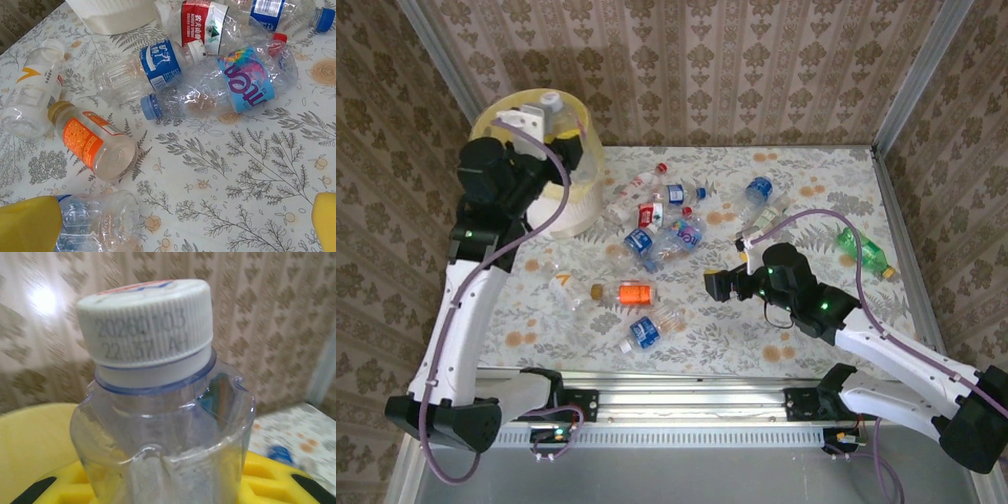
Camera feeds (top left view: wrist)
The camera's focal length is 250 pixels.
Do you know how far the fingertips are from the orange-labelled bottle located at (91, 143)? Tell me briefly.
Measured at the fingertips, my distance to the orange-labelled bottle located at (91, 143) is 22.0 cm.

